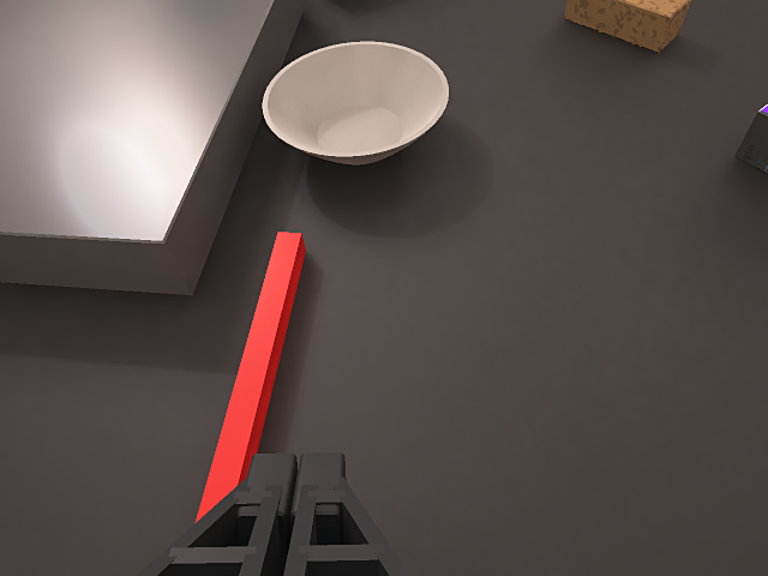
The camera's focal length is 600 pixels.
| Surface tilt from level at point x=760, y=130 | 90 degrees |
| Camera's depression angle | 53 degrees |
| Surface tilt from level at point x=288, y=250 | 0 degrees |
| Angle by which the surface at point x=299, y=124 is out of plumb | 44 degrees |
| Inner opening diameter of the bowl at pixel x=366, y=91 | 8.5 centimeters |
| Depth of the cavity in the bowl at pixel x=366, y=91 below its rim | 2.3 centimeters |
